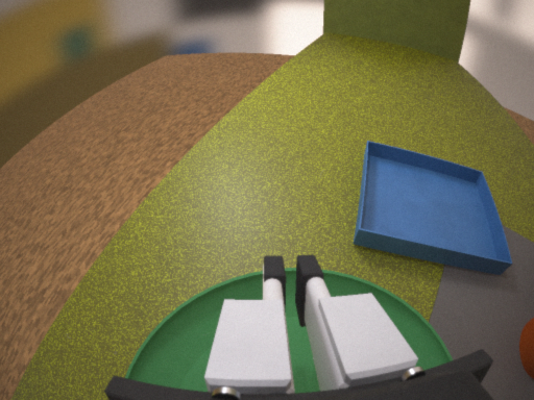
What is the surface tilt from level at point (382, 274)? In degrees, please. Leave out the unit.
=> 0
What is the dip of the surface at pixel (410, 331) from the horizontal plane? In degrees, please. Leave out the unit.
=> 29
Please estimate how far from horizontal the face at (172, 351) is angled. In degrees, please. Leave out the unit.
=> 22
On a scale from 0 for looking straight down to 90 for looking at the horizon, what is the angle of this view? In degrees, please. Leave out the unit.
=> 44
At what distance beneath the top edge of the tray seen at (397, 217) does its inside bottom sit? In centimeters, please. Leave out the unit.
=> 2.1
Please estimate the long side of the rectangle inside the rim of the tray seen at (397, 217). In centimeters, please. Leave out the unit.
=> 17.4
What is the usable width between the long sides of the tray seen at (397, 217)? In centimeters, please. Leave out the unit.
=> 14.8
